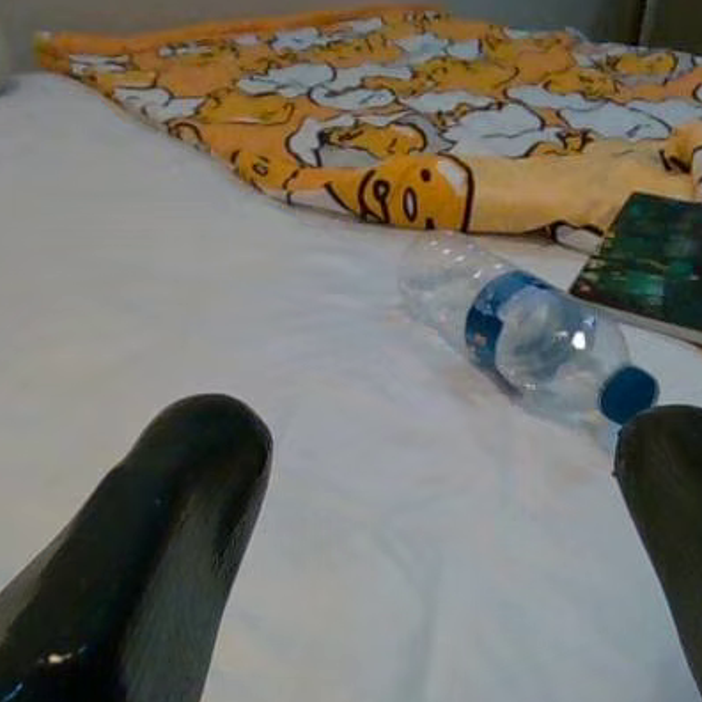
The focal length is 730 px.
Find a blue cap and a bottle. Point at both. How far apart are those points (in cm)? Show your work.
Blue cap: pixel (626, 392), depth: about 38.2 cm
Bottle: pixel (525, 330), depth: about 42.5 cm
Difference across the image: about 5.8 cm
Depth difference = 42.5 - 38.2 = 4.3 cm
Total distance = sqrt(difference across the image^2 + depth difference^2) = sqrt(5.8^2 + 4.3^2) = 7.2 cm
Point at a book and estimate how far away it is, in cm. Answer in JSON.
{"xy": [694, 272], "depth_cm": 51.7}
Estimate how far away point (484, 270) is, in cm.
49.8
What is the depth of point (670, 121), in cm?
84.5
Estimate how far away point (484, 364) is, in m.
0.454
